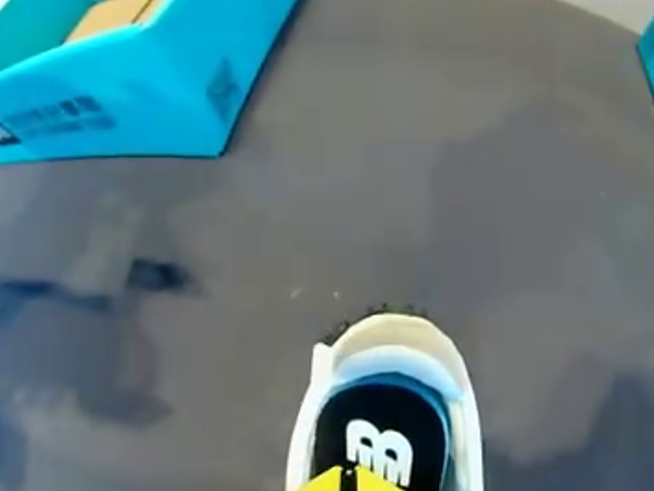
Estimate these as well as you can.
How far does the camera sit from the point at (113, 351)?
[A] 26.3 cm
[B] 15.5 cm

A

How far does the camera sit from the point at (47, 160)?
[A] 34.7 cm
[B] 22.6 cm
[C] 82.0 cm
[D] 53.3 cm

A

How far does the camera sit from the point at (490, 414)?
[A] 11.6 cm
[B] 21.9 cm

B

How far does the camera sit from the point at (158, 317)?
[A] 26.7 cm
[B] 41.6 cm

A

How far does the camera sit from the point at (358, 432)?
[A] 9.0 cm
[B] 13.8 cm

B

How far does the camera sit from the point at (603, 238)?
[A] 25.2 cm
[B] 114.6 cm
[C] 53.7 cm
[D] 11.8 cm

A

